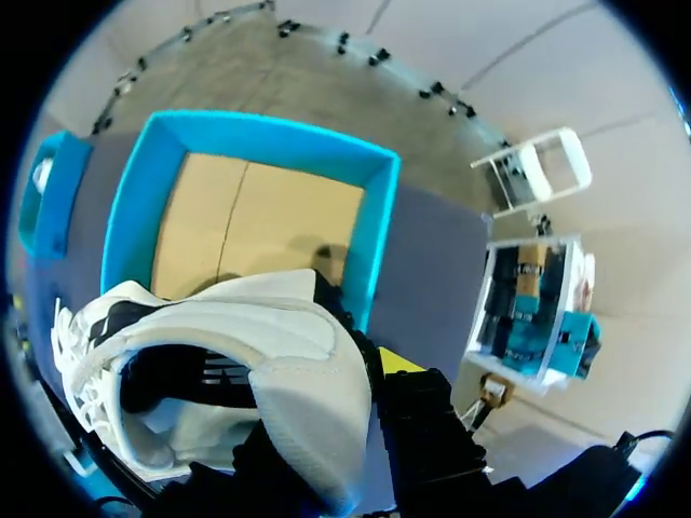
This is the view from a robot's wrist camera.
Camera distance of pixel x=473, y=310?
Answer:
Pixel x=473, y=310 sits about 0.47 meters away.
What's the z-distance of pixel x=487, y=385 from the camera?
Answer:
Close to 1.40 meters.
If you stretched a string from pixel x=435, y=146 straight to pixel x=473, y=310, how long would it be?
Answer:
I'd say 1.31 meters.
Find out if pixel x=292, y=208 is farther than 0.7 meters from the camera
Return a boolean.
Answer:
False
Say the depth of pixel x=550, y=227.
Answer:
Pixel x=550, y=227 sits about 1.67 meters away.
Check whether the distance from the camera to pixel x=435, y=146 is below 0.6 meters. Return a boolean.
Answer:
False
